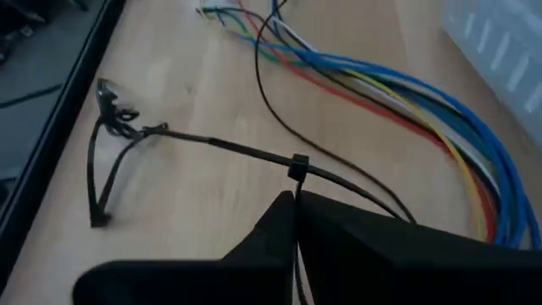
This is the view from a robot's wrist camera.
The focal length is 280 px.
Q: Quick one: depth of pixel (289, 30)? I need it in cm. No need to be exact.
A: Somewhere near 24 cm.
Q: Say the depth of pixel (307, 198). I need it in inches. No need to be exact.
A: Maybe 3 in.
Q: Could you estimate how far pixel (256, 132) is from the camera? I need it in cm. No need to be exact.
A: Looks like 20 cm.
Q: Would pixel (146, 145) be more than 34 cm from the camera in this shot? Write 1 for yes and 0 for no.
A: 0
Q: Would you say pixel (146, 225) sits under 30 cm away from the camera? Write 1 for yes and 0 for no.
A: 1
